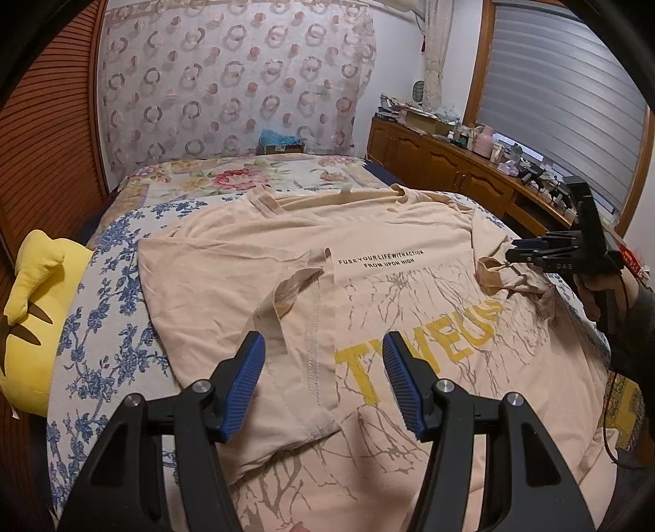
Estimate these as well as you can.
Question: dist the beige T-shirt at (254, 262) to the wooden dresser at (450, 164)? Measure in metres. Leave out the unit.
Answer: 1.651

Question: dist the point at (411, 346) to the point at (423, 352)? Measure in metres. Leave out the unit.
Answer: 0.011

Question: dist the point at (118, 233) to the point at (364, 465)? Measure in metres. Leave out the unit.
Answer: 0.347

Question: dist the point at (240, 220) to the point at (248, 98)? Measure in metres. Leave out the unit.
Answer: 1.886

Question: Quick one: depth of the beige T-shirt at (254, 262)? Measure in metres. Leave out the unit.
Answer: 0.226

Question: how much deeper in the frame is the wooden dresser at (450, 164) than the point at (240, 220)
Measure in metres. Leave out the unit.
Answer: 1.144

Question: What's the distance to the point at (411, 346) from the camera position? Measure in metres. Leave out the unit.
Answer: 0.178

Question: Can you tell how far the point at (331, 310) is from the camera? Measure in metres. Leave out the unit.
Answer: 0.197

